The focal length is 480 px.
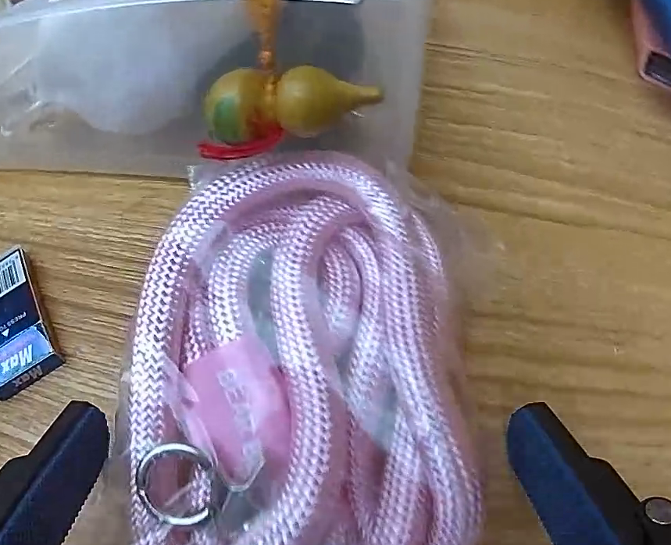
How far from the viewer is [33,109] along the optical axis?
0.14m

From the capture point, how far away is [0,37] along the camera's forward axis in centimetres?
10.5

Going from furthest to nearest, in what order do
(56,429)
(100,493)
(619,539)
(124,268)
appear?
(124,268), (100,493), (56,429), (619,539)

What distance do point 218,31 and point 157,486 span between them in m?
0.10

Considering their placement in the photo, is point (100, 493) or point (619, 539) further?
point (100, 493)

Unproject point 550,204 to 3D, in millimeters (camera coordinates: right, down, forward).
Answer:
(73, -23, 152)

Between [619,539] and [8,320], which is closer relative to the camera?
[619,539]

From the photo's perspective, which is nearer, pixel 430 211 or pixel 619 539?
pixel 619 539

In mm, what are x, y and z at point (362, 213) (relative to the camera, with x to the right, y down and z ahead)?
(7, -14, 114)

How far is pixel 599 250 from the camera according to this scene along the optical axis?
14.3 centimetres

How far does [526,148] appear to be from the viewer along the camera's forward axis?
0.17m

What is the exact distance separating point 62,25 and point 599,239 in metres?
0.18

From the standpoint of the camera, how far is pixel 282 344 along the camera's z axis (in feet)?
0.32

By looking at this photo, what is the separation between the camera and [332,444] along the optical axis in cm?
8.7

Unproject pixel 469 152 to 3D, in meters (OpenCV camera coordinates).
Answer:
(0.048, -0.043, 0.165)

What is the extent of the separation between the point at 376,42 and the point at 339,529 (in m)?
0.10

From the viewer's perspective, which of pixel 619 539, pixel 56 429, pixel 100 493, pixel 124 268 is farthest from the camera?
pixel 124 268

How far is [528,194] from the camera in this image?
155mm

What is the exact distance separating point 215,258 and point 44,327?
0.206ft

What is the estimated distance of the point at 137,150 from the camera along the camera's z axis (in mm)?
149

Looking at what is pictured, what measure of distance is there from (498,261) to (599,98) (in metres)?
0.11

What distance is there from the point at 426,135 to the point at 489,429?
105 millimetres

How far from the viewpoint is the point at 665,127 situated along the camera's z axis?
0.18 metres
